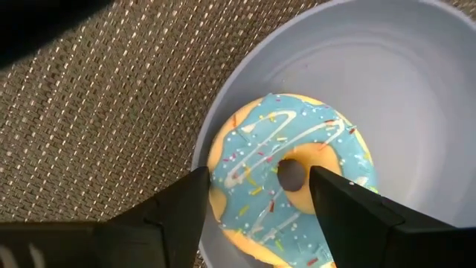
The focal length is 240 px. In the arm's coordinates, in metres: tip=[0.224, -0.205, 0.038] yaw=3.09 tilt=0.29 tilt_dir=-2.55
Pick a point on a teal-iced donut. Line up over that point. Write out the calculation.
Teal-iced donut: pixel (289, 175)
Going straight down, the gripper lands at: (261, 178)
Offset right in the image ≈ 0.017 m
Offset up in the image ≈ -0.002 m
Image right, in the arm's axes = (cos(yaw), sin(yaw)) = (cos(3.09), sin(3.09)) = (-0.999, 0.052)
Image up, in the arm's axes = (-sin(yaw), cos(yaw)) = (-0.052, -0.999)
Move = offset right × image right + offset up × image up = 0.017 × (-0.999, 0.052) + (-0.002) × (-0.052, -0.999) = (-0.017, 0.003) m
New position = tip + move = (0.224, -0.205) + (-0.017, 0.003) = (0.207, -0.202) m
Length of the move = √((-0.017)² + 0.003²) = 0.017 m
Lined up before the move (within 0.02 m)? 0.017 < 0.02, so yes
